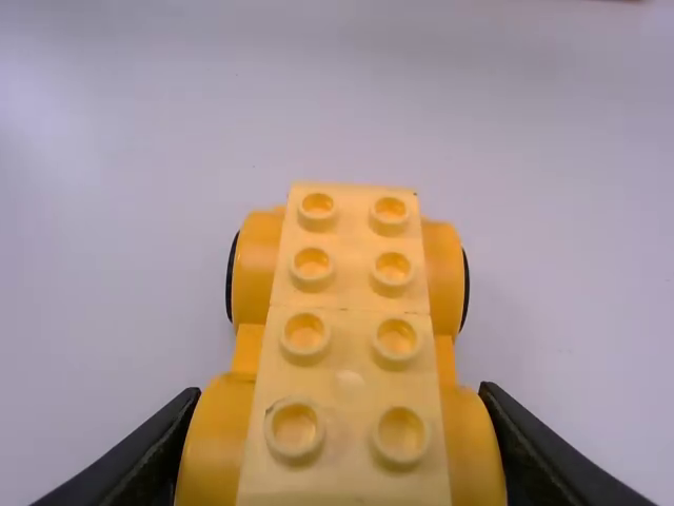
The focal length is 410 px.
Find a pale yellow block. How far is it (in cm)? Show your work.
Location: (350, 385)
Endpoints: (253, 406), (439, 406)
Size in pixels = 439 - 253 = 186 px
Real size ≈ 3.2 cm
Distance from the camera = focal length × real size / size in pixels = 410 × 3.2 / 186 = 7.1 cm
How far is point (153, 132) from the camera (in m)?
0.172
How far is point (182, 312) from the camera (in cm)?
12.2
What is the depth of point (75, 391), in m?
0.105
